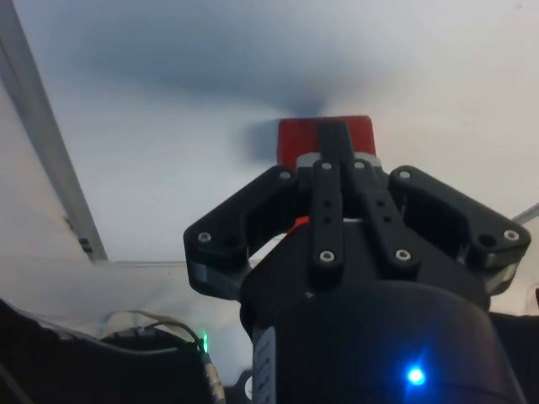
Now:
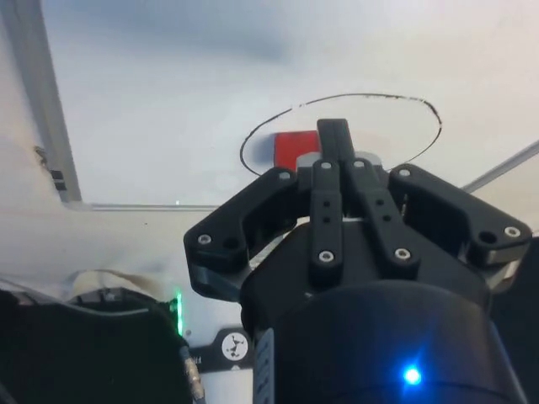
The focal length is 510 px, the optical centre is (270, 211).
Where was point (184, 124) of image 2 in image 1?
[192, 200]
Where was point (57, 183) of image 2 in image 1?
[84, 247]
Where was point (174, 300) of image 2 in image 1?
[201, 340]
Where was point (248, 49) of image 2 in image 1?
[239, 146]
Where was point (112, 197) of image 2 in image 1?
[134, 256]
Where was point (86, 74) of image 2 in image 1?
[100, 168]
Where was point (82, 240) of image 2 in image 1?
[112, 287]
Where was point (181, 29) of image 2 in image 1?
[178, 134]
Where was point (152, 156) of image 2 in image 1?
[166, 224]
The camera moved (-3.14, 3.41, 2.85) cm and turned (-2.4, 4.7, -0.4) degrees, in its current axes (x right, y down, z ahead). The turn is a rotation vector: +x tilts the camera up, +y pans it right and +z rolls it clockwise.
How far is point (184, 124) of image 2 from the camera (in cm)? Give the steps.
In image 1: (192, 200)
Lens distortion: small
Corrected for the turn = (192, 200) rotated by (2.4, -4.7, 0.4) degrees = (149, 178)
Shift in y = 178 − 124 = 54 px
Pixels from centre = 178 − 211 = -33 px
Depth = (focal length × move down − pixels from centre × move ahead) ÷ shift = (510 × 3.41 − (-33) × 2.85) ÷ 54 = (1739.1 − (-94.05)) ÷ 54 = 1833.15 ÷ 54 = 33.9 cm
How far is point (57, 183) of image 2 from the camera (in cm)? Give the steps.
In image 1: (84, 247)
Lens distortion: small
Corrected for the turn = (84, 247) rotated by (2.4, -4.7, 0.4) degrees = (35, 225)
Shift in y = 225 − 183 = 42 px
Pixels from centre = 225 − 211 = 14 px
Depth = (focal length × move down − pixels from centre × move ahead) ÷ shift = (510 × 3.41 − 14 × 2.85) ÷ 42 = (1739.1 − 39.9) ÷ 42 = 1699.2 ÷ 42 = 40.5 cm
